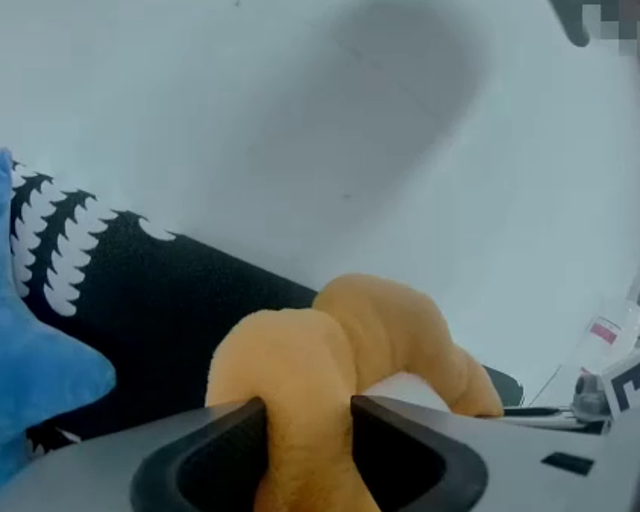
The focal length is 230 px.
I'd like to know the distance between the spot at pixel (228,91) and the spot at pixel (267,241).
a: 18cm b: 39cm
a
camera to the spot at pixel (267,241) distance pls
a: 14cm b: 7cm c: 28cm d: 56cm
c
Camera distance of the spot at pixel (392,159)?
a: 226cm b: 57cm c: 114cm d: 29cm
d
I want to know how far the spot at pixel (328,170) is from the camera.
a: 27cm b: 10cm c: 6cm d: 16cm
a
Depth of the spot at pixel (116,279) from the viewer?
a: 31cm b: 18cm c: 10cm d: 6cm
b
